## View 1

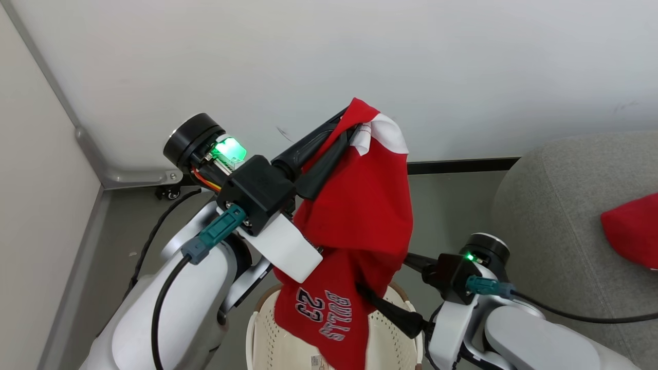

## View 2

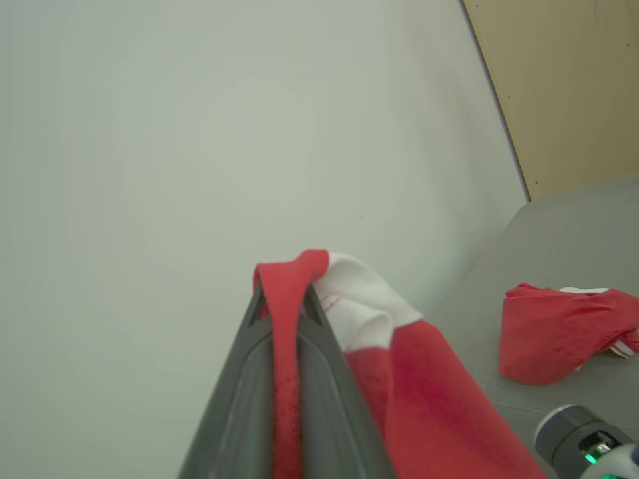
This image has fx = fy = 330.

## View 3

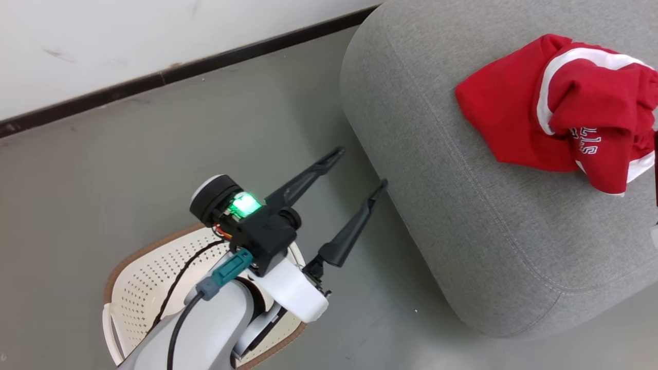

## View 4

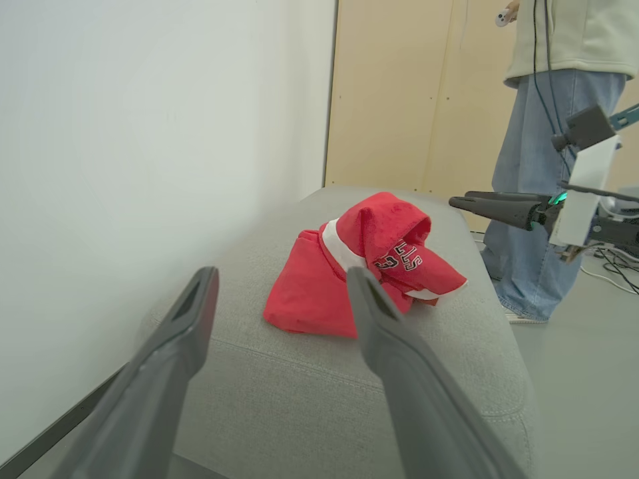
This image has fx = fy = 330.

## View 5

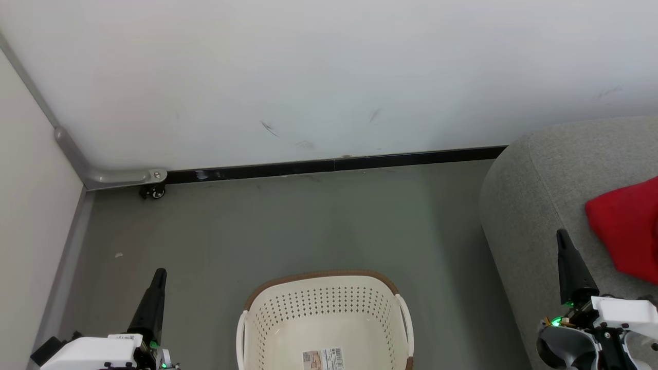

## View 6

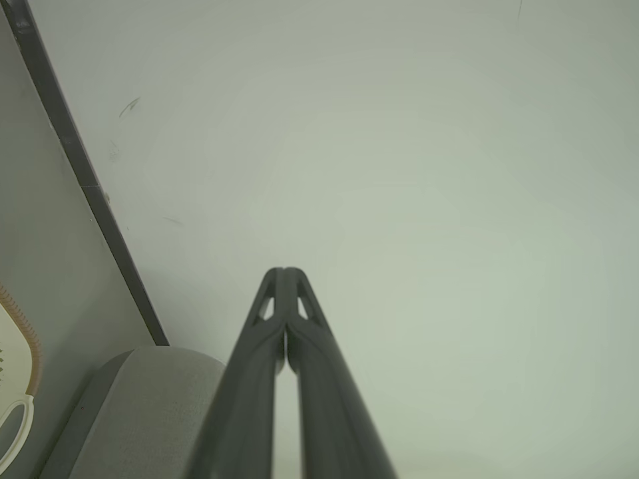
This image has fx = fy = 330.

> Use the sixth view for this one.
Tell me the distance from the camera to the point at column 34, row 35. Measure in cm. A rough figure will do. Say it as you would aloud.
Fifty-five centimetres.
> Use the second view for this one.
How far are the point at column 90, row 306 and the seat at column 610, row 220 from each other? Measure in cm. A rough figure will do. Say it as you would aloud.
One hundred twenty-nine centimetres.
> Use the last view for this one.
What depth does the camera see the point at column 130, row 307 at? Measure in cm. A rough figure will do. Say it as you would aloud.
Eighty-seven centimetres.
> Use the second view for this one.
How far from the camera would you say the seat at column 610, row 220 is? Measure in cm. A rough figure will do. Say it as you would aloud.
Ninety-three centimetres.
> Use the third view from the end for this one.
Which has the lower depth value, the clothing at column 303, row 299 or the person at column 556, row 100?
The clothing.
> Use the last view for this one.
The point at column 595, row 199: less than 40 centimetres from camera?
No.
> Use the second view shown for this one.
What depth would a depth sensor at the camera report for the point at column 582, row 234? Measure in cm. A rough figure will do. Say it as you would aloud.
Ninety-two centimetres.
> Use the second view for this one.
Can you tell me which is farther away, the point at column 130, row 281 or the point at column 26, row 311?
The point at column 130, row 281.
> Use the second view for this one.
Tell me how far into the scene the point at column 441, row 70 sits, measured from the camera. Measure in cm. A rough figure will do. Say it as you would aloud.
One hundred thirty-nine centimetres.
